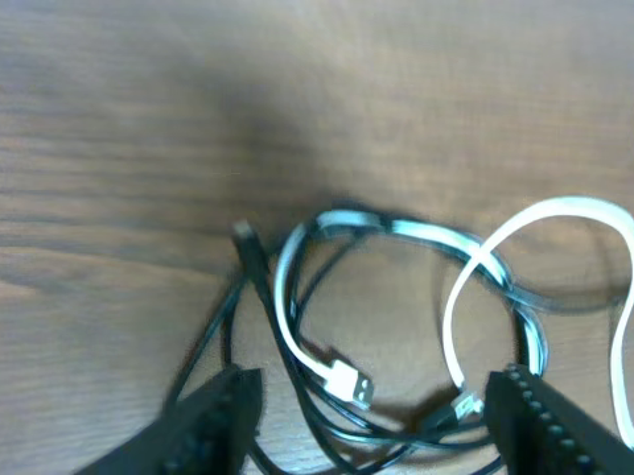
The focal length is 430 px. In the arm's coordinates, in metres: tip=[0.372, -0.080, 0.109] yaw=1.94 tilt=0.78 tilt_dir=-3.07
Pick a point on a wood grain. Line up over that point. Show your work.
Wood grain: pixel (160, 119)
Where the gripper would land: (303, 373)
Gap right in the picture: about -0.081 m
Gap up in the picture: about 0.124 m
Picture right, in the arm's axes = (cos(yaw), sin(yaw)) = (cos(1.94), sin(1.94)) = (-0.361, 0.933)
Picture up, in the arm's axes = (-sin(yaw), cos(yaw)) = (-0.933, -0.361)
Move = gap right * picture right + gap up * picture up = -0.081 * (-0.361, 0.933) + 0.124 * (-0.933, -0.361) = (-0.086, -0.120) m
Goal = tip + move = (0.372, -0.080) + (-0.086, -0.120) = (0.286, -0.200) m
Length of the move = sqrt((-0.086)^2 + (-0.120)^2) = 0.148 m
Already lined up (within 0.02 m)? 0.148 >= 0.02, so no
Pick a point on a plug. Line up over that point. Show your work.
Plug: pixel (349, 384)
Where the gripper would land: (303, 373)
Gap right in the picture: about 0.022 m
Gap up in the picture: about -0.004 m
Picture right, in the arm's axes = (cos(yaw), sin(yaw)) = (cos(1.94), sin(1.94)) = (-0.361, 0.933)
Picture up, in the arm's axes = (-sin(yaw), cos(yaw)) = (-0.933, -0.361)
Move = gap right * picture right + gap up * picture up = 0.022 * (-0.361, 0.933) + (-0.004) * (-0.933, -0.361) = (-0.004, 0.022) m
Goal = tip + move = (0.372, -0.080) + (-0.004, 0.022) = (0.368, -0.058) m
Length of the move = sqrt((-0.004)^2 + 0.022^2) = 0.022 m
Already lined up (within 0.02 m)? 0.022 >= 0.02, so no
